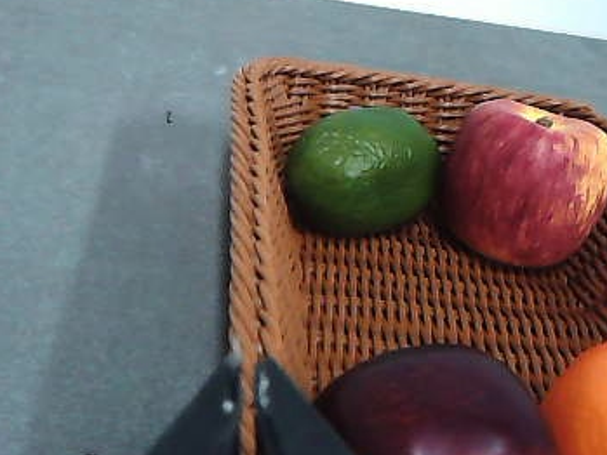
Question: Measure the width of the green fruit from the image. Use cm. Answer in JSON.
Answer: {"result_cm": 7.0}

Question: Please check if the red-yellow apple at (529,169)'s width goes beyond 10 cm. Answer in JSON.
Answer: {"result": false}

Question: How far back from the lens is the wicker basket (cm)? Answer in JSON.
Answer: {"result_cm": 32.2}

